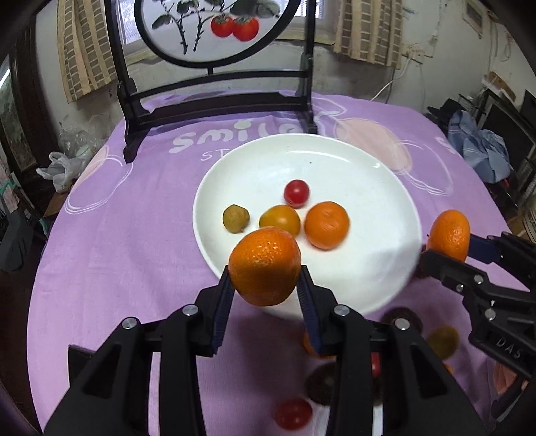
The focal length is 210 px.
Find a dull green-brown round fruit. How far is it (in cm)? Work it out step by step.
Pixel: (236, 218)
Endpoints: (222, 214), (248, 224)
Size in pixels = √((248 - 222)² + (224 - 214)²) = 28 px
Actual size ≈ 2.8 cm
Depth = focal length · actual size / size in pixels = 210 · 2.8 / 28 = 21.0 cm
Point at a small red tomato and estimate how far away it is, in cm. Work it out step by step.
Pixel: (296, 193)
Endpoints: (285, 186), (307, 200)
Size in pixels = √((307 - 285)² + (200 - 186)²) = 26 px
Actual size ≈ 2.9 cm
Depth = focal length · actual size / size in pixels = 210 · 2.9 / 26 = 23.4 cm
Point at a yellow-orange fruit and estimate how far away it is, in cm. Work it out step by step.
Pixel: (280, 219)
Endpoints: (263, 213), (301, 224)
Size in pixels = √((301 - 263)² + (224 - 213)²) = 40 px
Actual size ≈ 3.7 cm
Depth = focal length · actual size / size in pixels = 210 · 3.7 / 40 = 19.4 cm
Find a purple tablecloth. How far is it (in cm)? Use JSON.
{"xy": [126, 234], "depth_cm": 21.4}
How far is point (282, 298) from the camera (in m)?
0.103
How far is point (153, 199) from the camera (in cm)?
24.7
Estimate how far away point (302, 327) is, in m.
0.162
